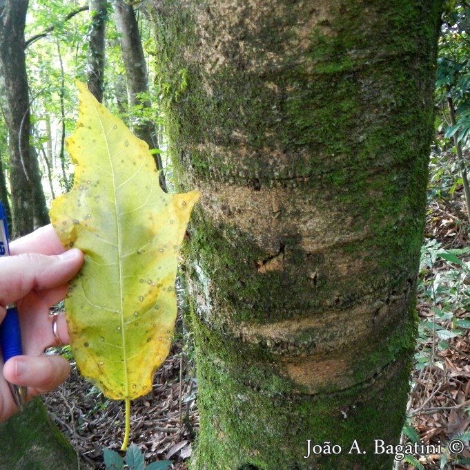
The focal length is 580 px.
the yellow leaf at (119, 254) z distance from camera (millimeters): 305
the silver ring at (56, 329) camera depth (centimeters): 38
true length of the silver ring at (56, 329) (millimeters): 22
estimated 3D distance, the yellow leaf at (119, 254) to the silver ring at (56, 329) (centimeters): 10
